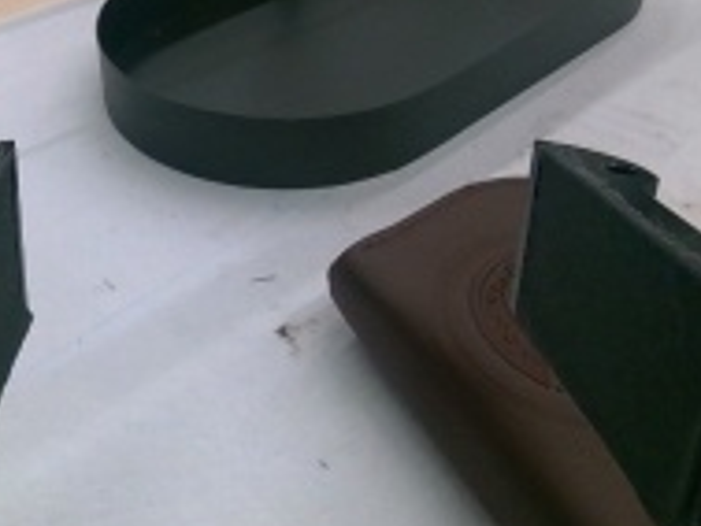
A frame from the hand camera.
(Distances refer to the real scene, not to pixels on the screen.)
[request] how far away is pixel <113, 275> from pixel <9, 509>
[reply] About 8.3 cm
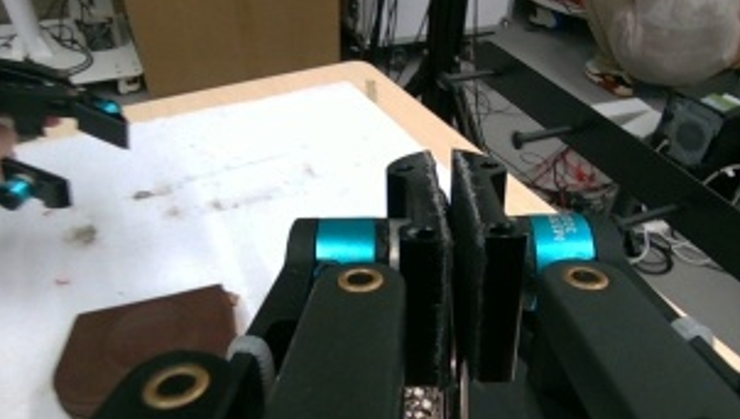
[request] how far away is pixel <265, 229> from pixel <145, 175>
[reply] About 14.9 cm
